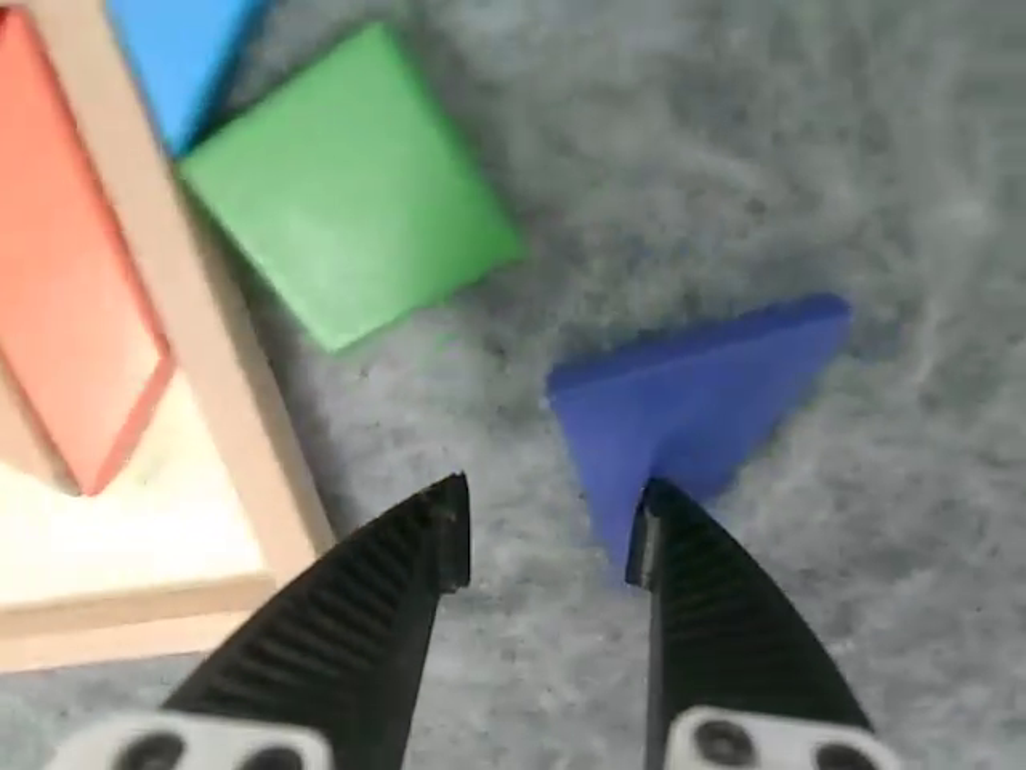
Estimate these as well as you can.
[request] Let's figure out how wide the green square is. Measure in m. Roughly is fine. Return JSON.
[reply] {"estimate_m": 0.04}
